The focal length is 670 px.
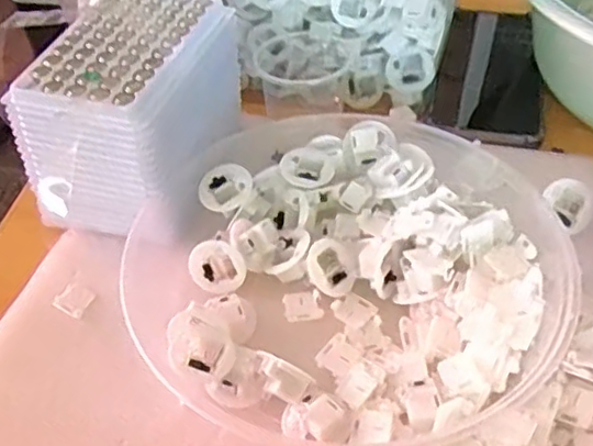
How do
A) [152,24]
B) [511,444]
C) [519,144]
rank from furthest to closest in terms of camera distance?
1. [519,144]
2. [152,24]
3. [511,444]

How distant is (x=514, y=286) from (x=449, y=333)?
1.60 inches

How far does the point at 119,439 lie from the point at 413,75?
320 millimetres

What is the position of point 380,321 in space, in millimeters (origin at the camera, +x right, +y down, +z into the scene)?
(45, 54, 364)

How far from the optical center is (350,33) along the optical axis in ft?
1.556

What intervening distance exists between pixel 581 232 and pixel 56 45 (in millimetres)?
334

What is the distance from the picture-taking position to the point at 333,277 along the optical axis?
1.232ft

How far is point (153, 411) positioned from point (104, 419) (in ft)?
0.081

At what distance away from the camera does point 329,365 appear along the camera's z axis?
34.6 centimetres

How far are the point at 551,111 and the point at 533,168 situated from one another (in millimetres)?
63

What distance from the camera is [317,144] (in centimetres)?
43.1

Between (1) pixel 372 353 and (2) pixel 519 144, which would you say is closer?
(1) pixel 372 353

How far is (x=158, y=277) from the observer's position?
0.388 meters

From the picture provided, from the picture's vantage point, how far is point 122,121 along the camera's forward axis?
0.363 meters

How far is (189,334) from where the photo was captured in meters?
0.337

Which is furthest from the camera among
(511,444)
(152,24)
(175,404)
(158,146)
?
(152,24)

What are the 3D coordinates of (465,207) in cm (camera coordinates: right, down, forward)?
(9.9, -0.9, 40.1)

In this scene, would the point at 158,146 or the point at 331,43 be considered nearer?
the point at 158,146

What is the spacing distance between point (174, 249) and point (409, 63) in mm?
217

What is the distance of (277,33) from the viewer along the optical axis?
0.477 m

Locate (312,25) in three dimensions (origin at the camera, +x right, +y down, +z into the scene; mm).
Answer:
(11, -137, 477)

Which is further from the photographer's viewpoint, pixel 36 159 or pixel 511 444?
pixel 36 159

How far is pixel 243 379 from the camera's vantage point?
0.328m
